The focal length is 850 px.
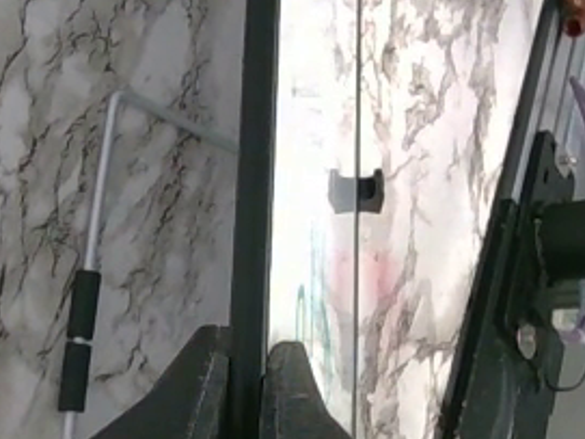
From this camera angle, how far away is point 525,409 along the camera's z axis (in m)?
0.63

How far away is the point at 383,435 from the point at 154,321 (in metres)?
0.19

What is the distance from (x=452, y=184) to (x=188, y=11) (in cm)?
26.1

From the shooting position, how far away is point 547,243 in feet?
2.16

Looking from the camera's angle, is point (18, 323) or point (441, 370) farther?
point (441, 370)

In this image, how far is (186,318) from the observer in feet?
1.23

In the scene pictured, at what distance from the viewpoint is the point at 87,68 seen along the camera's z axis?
0.35 metres

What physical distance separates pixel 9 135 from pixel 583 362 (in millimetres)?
586

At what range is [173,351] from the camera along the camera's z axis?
1.197 feet

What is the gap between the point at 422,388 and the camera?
1.732 feet

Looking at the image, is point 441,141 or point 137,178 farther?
point 441,141

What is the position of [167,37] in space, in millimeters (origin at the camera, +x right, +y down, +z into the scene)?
(-57, -82, 387)

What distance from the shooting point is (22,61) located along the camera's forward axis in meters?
0.32

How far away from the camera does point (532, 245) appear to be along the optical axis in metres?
0.66

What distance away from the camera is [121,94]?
14.14 inches

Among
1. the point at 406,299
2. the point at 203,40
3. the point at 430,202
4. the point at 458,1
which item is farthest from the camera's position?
the point at 458,1

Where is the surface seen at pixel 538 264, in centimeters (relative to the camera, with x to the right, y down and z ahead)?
(19.2, 3.6, 66.2)

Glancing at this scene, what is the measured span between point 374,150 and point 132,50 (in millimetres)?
193

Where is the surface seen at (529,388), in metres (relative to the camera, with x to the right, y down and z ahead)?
(0.180, 0.128, 0.640)

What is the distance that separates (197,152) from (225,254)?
0.05 metres

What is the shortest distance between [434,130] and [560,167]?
209 millimetres

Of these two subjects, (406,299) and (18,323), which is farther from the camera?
(406,299)

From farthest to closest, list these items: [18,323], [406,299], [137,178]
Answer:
1. [406,299]
2. [137,178]
3. [18,323]
